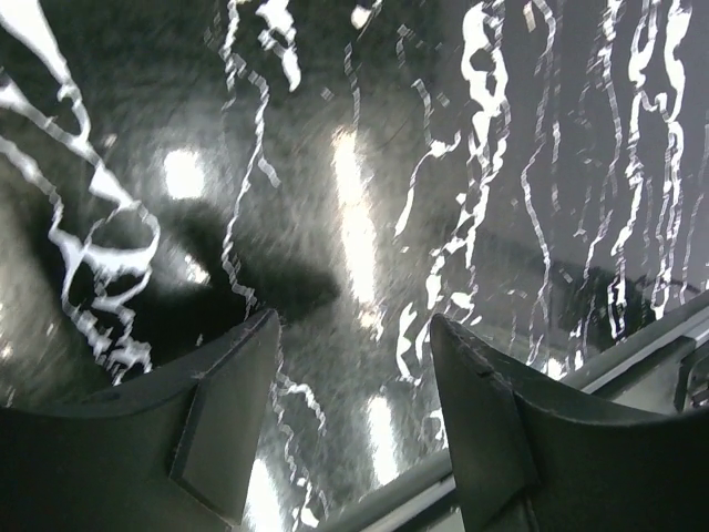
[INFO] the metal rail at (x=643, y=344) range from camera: 0.325 meters
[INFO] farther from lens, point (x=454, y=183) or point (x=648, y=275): point (x=648, y=275)
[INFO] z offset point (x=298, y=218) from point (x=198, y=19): 0.029 meters
